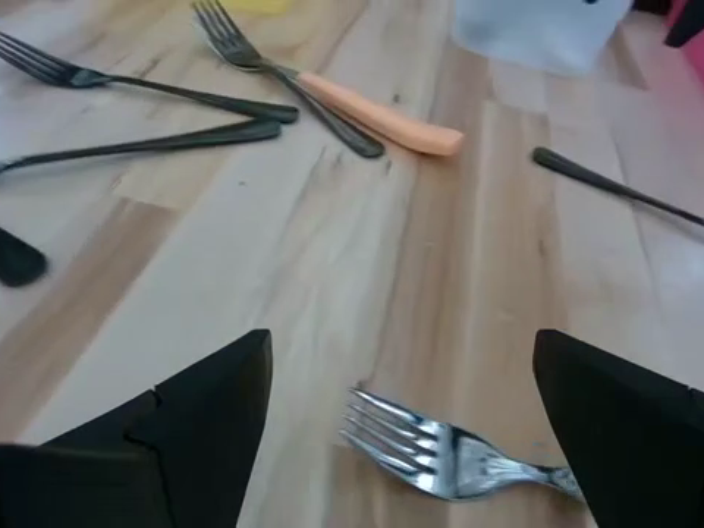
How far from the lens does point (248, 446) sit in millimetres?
90

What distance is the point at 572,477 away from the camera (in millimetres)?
151

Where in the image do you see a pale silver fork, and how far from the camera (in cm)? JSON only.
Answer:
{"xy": [437, 451], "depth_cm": 15.1}

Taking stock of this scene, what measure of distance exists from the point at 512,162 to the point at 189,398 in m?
0.250

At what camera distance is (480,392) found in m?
0.171

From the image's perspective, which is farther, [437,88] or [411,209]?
[437,88]

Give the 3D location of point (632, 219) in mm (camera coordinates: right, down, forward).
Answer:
(153, -24, 254)

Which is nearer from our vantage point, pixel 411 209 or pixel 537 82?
pixel 411 209

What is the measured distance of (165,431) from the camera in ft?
0.203

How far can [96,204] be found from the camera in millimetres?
211

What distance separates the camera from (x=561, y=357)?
3.68 inches

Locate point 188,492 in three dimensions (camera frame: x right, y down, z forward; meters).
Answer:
(-0.023, 0.032, 0.067)

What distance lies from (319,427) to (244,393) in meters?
0.074

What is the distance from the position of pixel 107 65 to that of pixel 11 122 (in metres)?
0.075

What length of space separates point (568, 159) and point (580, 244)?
73 millimetres

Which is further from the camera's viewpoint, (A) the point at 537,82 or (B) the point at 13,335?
(A) the point at 537,82

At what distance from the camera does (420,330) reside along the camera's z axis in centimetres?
18.6

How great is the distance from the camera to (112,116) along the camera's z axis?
257 mm
